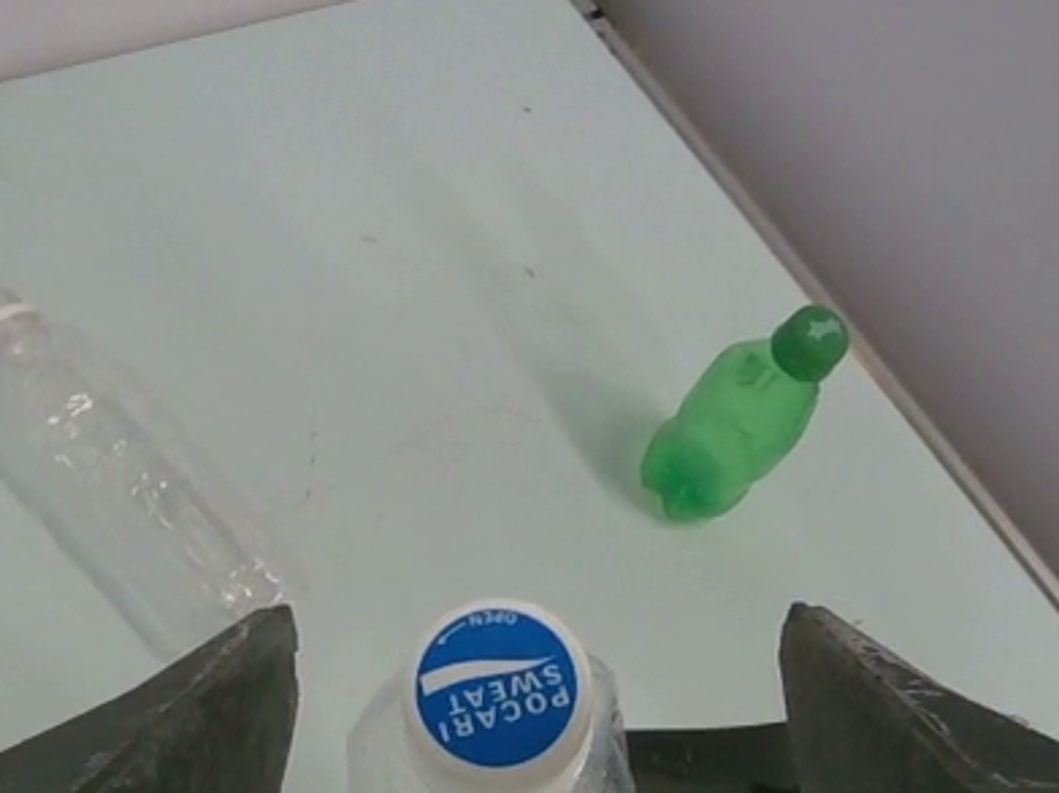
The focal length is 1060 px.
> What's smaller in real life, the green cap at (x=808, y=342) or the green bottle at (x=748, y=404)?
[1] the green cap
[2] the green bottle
[1] the green cap
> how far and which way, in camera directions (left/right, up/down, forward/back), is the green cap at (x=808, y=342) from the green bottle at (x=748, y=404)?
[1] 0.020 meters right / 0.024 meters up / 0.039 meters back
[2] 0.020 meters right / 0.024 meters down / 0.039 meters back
[1] 0.020 meters right / 0.024 meters up / 0.039 meters back
